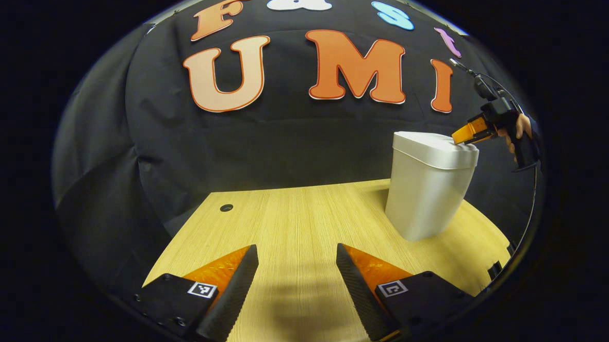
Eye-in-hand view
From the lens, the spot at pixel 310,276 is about 289mm away.
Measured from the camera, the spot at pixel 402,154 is 360mm away.
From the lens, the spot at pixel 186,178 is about 545mm away.
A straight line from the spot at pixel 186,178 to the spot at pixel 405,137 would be 755mm long.
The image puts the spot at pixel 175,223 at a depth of 539mm.
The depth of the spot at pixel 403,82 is 428mm.
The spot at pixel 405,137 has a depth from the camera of 337mm.
